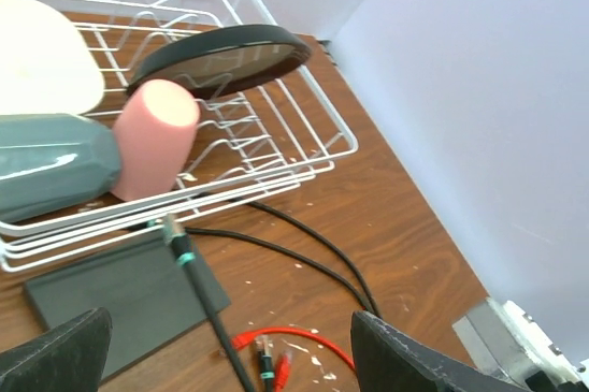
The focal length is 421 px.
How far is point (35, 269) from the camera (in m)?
0.361
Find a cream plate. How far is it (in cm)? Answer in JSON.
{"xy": [3, 53], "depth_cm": 40.0}
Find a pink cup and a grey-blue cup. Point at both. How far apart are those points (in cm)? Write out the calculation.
Pink cup: at (157, 133), depth ≈ 34.7 cm
Grey-blue cup: at (35, 160), depth ≈ 30.6 cm
Difference in the image plane ≈ 8.6 cm
Depth difference = 34.7 - 30.6 = 4.1 cm
Straight-line distance = √(difference in the image plane² + depth difference²) = √(8.6² + 4.1²) = 9.5 cm
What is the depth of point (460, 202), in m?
0.780
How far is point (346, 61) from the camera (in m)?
0.877
